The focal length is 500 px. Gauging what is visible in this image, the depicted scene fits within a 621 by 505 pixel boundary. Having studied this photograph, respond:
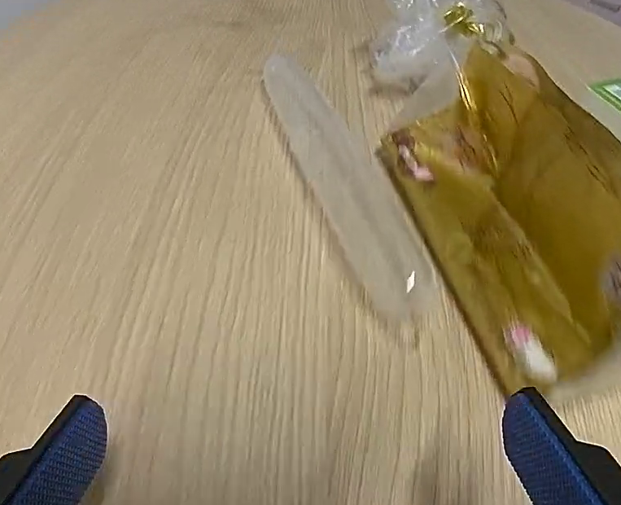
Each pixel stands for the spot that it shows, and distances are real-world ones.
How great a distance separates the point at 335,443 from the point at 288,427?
1.6 cm

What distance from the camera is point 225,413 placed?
154 millimetres

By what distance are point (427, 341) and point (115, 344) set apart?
11.4 centimetres

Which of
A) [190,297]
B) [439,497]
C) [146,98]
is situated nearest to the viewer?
[439,497]

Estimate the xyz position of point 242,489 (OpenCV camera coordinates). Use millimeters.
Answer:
(-20, 71, 137)

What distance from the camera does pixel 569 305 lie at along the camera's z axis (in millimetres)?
178

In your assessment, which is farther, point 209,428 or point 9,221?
point 9,221

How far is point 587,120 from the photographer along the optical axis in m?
0.17

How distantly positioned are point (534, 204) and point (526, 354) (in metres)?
0.07

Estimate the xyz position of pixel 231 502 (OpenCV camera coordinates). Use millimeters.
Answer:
(-23, 74, 133)

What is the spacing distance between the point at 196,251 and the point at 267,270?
0.102 ft

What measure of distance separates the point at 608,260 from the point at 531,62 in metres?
0.09

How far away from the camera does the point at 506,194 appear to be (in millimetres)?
214

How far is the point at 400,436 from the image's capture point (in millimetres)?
152

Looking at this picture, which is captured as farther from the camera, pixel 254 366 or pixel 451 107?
pixel 451 107

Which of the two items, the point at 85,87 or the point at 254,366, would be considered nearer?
the point at 254,366

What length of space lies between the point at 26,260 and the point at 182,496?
125 millimetres

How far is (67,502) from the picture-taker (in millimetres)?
87

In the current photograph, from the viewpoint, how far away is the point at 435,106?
233 mm

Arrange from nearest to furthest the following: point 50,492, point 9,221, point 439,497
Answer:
point 50,492 < point 439,497 < point 9,221

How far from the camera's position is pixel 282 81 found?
0.30 meters

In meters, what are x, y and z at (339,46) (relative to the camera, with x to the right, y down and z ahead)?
(0.023, -0.157, 0.360)

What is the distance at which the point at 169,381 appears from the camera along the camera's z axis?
161mm
